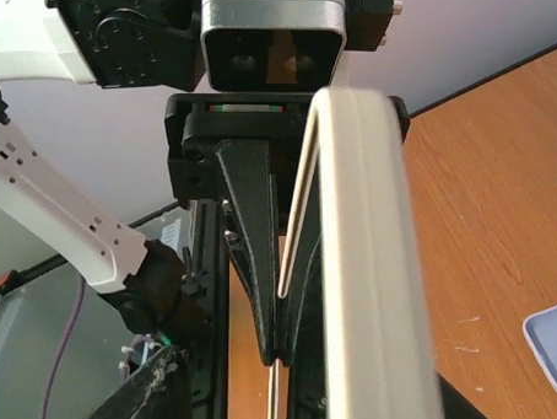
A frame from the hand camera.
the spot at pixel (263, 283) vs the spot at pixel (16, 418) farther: The spot at pixel (16, 418)
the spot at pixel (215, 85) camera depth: 17.7cm
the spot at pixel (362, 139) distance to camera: 6.9cm
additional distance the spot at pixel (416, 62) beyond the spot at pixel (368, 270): 67.2cm
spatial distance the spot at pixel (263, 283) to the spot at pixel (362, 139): 10.2cm
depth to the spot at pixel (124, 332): 69.5cm
